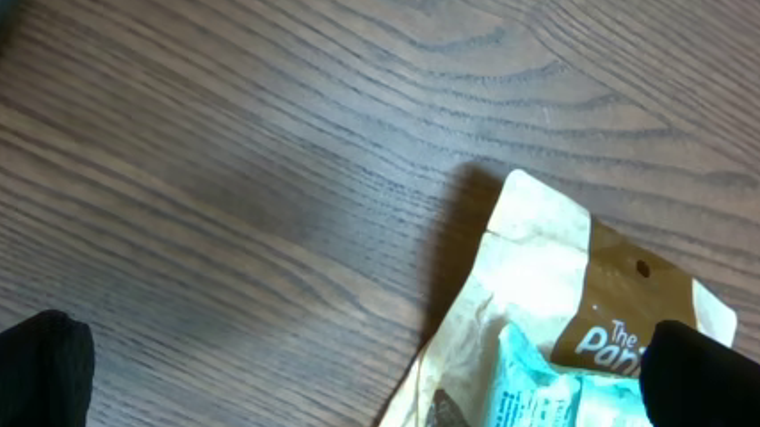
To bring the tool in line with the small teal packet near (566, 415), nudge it right.
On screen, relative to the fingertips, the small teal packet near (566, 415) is lower.
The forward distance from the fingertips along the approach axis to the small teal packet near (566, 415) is 76 millimeters.
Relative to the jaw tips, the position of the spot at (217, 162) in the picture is higher.
